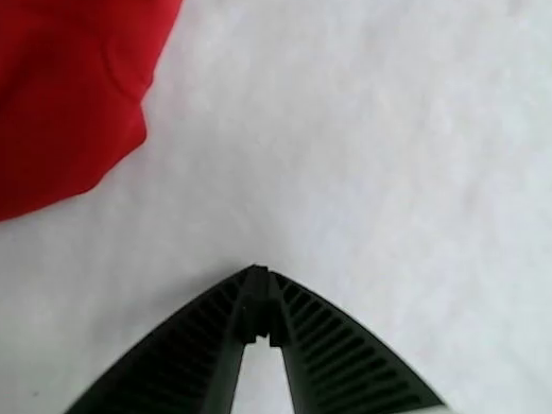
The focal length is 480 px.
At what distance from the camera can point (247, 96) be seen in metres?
0.122

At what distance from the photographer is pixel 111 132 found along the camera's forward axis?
0.104 metres

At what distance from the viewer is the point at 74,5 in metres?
0.087

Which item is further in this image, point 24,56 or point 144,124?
point 144,124

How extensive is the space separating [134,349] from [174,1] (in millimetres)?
69

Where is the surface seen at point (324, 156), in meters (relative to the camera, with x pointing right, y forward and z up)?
(0.013, 0.124, 0.013)

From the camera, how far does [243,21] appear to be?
0.393 feet

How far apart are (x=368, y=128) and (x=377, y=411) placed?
2.71 inches

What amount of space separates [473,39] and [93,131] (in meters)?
0.092

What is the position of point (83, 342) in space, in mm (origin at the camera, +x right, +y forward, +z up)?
(-53, 134, -37)

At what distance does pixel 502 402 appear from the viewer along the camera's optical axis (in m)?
0.131

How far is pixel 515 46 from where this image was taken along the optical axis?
4.63 inches

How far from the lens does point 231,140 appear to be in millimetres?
124

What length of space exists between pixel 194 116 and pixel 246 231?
33 millimetres

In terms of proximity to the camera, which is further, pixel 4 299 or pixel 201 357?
pixel 4 299

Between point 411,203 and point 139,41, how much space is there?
2.96 inches

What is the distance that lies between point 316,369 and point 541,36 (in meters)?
0.097

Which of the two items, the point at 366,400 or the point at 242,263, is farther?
the point at 242,263

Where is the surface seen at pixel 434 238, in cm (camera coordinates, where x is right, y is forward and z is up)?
(4.2, 12.5, -0.8)

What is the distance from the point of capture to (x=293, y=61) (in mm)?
121

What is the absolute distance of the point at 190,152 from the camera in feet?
0.410
